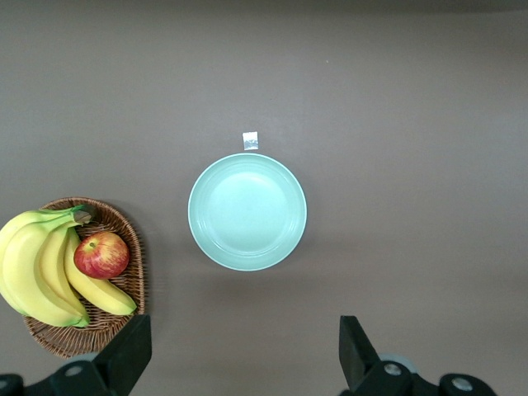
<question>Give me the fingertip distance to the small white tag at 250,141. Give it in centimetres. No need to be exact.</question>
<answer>41 cm.</answer>
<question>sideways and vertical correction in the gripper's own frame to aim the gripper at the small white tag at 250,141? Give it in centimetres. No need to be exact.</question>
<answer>Left: 2 cm, then up: 13 cm.</answer>
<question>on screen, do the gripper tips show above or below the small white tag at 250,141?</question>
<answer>Below.</answer>
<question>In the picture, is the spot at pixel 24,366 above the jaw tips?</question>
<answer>No.</answer>
